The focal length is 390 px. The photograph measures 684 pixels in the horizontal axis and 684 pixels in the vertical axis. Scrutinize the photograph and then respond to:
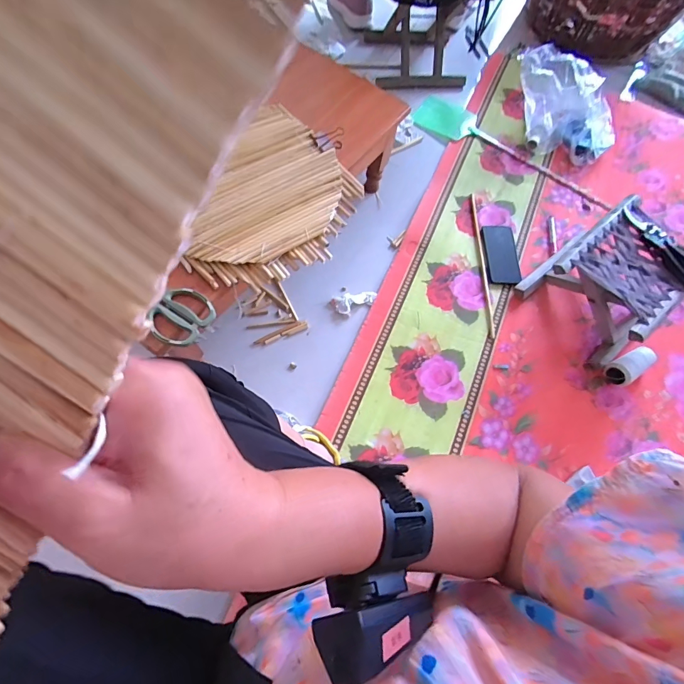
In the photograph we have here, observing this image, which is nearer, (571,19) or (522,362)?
(522,362)

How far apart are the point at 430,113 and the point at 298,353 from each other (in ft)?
2.640

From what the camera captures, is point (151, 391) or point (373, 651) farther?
point (373, 651)

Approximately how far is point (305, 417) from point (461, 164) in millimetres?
764

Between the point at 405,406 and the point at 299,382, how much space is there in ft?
0.734

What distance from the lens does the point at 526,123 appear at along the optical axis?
3.398 feet

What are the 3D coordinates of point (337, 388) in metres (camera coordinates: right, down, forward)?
(-0.010, 0.095, 0.804)

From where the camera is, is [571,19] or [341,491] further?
[571,19]

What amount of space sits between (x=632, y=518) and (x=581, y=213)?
1011mm

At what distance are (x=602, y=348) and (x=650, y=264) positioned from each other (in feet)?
0.636

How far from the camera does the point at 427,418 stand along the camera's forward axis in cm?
79.4

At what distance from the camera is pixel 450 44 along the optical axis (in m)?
1.184

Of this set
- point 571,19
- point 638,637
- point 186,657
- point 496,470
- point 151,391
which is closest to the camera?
point 151,391

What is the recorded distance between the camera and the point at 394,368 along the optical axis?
825 millimetres

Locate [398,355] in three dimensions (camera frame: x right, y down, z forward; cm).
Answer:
(12.0, 2.9, 83.6)

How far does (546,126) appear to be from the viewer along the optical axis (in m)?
1.002

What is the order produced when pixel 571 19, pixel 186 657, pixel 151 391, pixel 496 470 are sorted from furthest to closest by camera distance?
1. pixel 571 19
2. pixel 186 657
3. pixel 496 470
4. pixel 151 391

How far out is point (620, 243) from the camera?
0.783 metres

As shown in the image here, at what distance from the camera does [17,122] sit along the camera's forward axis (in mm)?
792

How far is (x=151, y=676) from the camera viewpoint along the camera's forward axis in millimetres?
353

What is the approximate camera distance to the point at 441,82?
1.128m

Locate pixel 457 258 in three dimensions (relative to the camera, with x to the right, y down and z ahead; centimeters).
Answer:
(27.3, -19.7, 92.5)

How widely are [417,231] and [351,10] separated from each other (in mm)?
799
